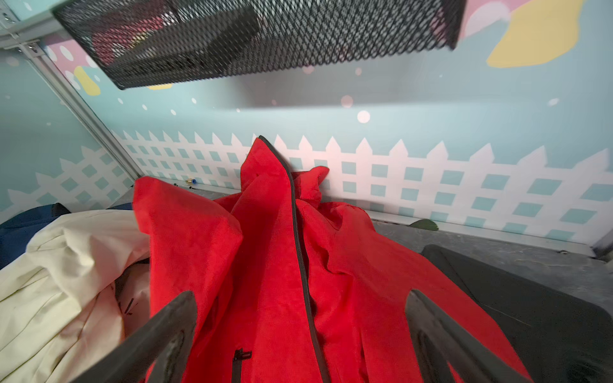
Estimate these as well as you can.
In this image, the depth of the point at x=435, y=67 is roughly 0.296 m.
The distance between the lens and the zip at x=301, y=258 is 0.330 m.
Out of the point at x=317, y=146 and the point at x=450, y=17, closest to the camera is the point at x=450, y=17.
